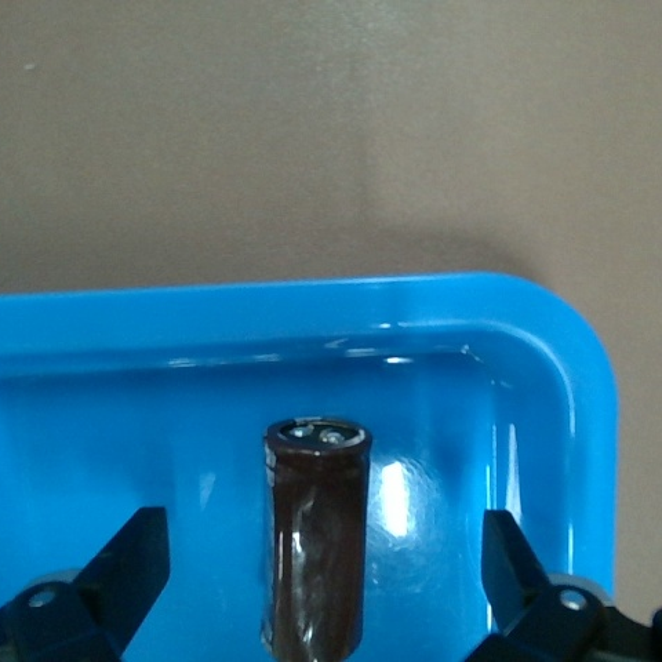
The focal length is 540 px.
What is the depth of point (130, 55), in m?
0.146
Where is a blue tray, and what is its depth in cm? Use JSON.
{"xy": [71, 410], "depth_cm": 15.5}
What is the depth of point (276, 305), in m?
0.125
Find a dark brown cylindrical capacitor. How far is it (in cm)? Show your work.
Pixel: (316, 455)
Opposite edges: (269, 539), (364, 540)
Size in the image = √((364 − 269)² + (540 − 539)²) = 95 px
True size ≈ 2.5 cm
Depth = focal length × true size / size in the image = 540 × 2.5 / 95 = 14.2 cm
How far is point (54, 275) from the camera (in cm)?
15.2
